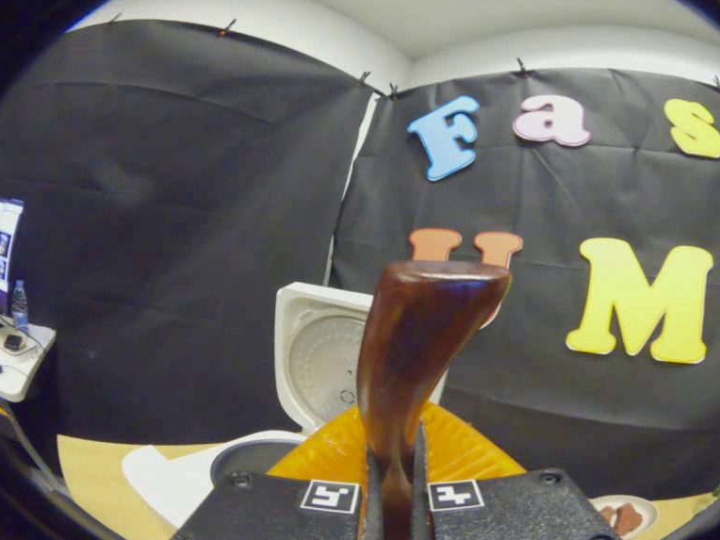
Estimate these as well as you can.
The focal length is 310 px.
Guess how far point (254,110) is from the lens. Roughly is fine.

Somewhere near 36 in.

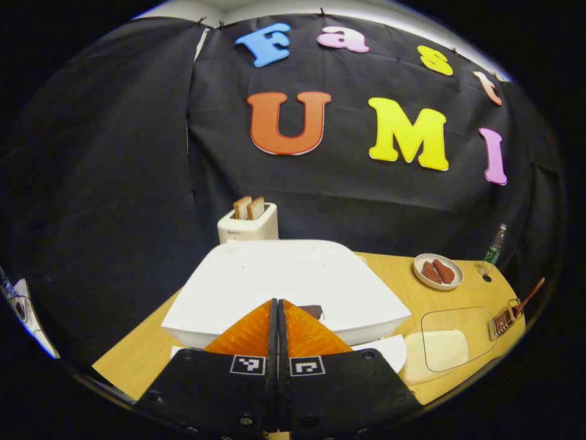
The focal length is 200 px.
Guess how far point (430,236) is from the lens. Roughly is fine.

Somewhere near 25 in.

